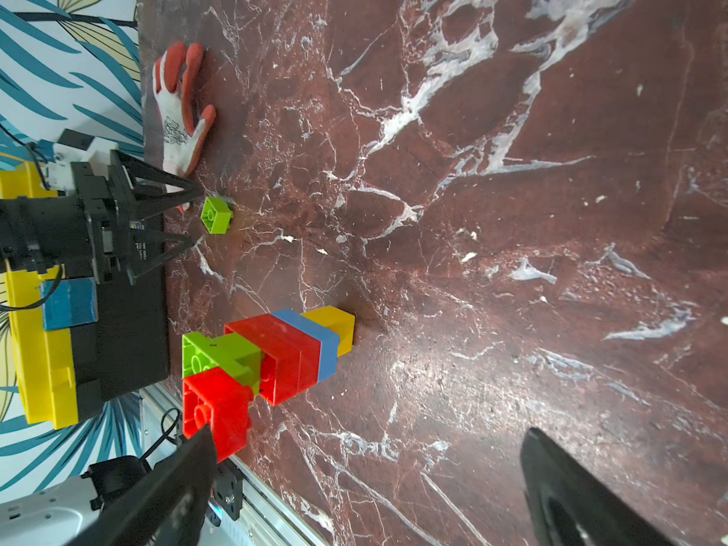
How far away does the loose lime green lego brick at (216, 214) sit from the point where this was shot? 37.5cm
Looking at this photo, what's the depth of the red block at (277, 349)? 20.5cm
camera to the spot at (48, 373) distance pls 43.9cm
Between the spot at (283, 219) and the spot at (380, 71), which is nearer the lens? The spot at (380, 71)
